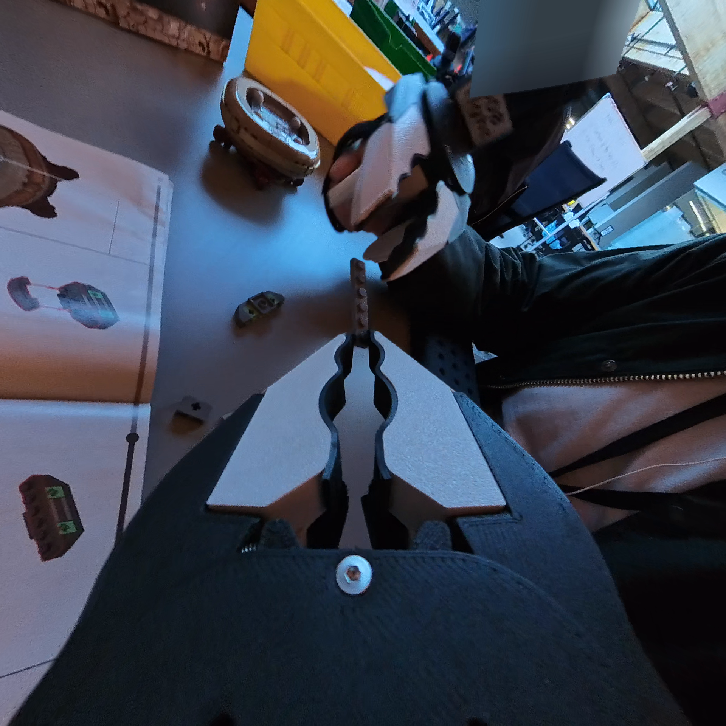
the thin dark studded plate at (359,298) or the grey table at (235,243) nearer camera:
The thin dark studded plate
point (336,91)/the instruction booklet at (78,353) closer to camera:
The instruction booklet at (78,353)
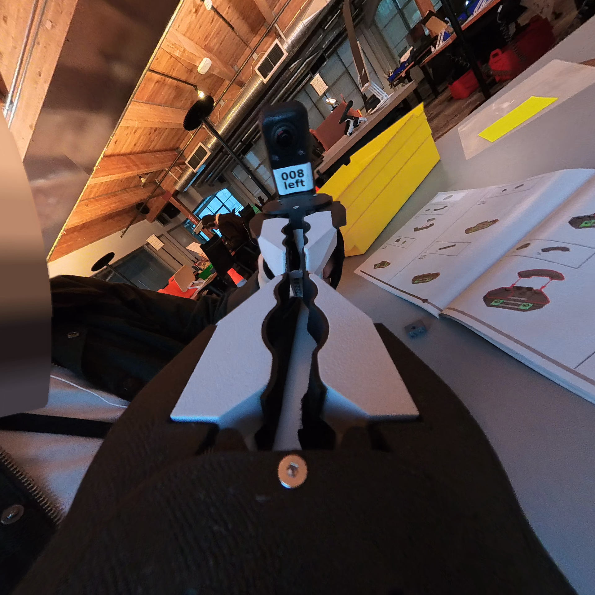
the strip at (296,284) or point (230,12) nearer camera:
The strip at (296,284)
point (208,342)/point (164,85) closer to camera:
Point (208,342)
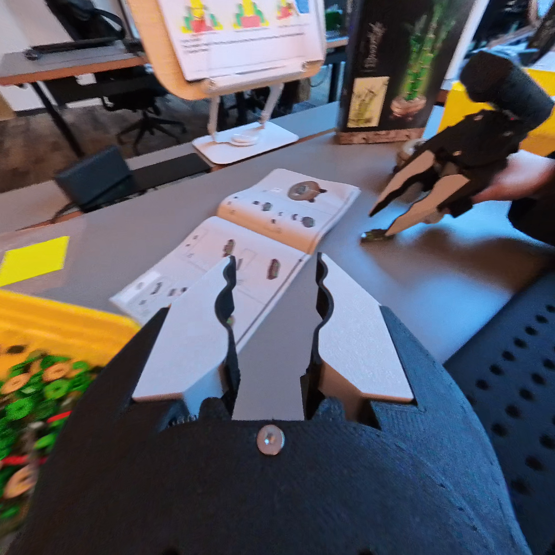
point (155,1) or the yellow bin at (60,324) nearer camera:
The yellow bin at (60,324)
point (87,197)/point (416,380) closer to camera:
Point (416,380)
